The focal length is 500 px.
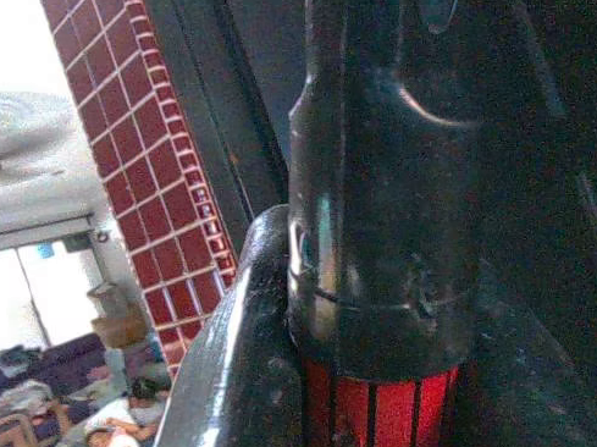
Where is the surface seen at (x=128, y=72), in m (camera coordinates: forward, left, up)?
(0.573, 0.191, 0.171)

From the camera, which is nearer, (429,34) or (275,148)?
(429,34)

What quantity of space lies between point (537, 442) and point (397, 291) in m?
0.022

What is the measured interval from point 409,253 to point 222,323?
0.026 metres

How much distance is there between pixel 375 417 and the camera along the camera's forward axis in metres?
0.058

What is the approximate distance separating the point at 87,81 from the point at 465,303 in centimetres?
66.0

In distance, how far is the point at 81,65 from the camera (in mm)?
628

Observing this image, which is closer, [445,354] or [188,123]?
[445,354]

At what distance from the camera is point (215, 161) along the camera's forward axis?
0.577 meters

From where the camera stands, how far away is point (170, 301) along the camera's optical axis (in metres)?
0.618

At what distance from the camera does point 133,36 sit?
551 mm

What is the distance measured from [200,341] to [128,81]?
568mm

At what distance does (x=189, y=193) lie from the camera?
561 millimetres

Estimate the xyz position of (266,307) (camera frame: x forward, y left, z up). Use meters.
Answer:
(0.065, 0.004, -0.011)

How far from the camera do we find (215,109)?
1.952 ft

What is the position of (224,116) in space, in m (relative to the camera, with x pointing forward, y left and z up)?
(0.601, 0.088, 0.127)

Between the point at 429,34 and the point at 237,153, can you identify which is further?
the point at 237,153

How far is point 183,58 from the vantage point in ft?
1.911

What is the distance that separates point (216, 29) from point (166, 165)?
0.191 meters

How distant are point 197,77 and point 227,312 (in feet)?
1.849

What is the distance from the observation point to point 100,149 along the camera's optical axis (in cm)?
64.2
